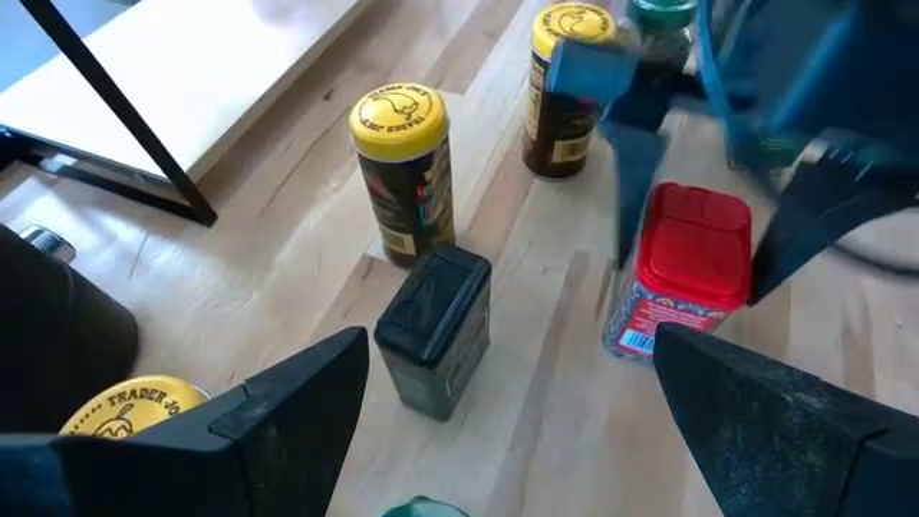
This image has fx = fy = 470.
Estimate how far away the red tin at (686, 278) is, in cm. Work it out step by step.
Physical size ≈ 4.8 cm
Opposite edges: (635, 261), (746, 298)
Apparent size = √((746 − 635)² + (298 − 261)²) = 117 px
Depth = focal length × physical size ÷ apparent size = 470 × 4.8 ÷ 117 = 19.3 cm
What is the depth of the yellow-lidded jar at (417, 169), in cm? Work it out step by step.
Physical size ≈ 4.6 cm
Opposite edges: (366, 184), (449, 161)
Apparent size = √((449 − 366)² + (184 − 161)²) = 86 px
Depth = focal length × physical size ÷ apparent size = 470 × 4.6 ÷ 86 = 25.1 cm
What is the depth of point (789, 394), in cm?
6.8
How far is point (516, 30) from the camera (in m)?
0.466
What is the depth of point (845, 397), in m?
0.067
